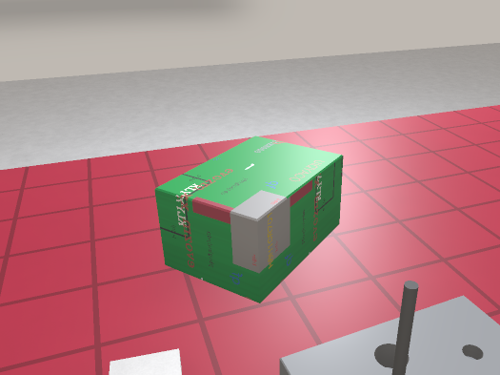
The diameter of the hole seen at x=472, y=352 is 0.8 cm.
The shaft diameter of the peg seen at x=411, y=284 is 0.4 cm.
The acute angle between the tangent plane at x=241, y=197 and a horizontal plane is 0°.
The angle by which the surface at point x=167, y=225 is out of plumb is 0°.
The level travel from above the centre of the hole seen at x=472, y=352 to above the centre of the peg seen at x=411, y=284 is 5.4 cm.
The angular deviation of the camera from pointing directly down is 64°.
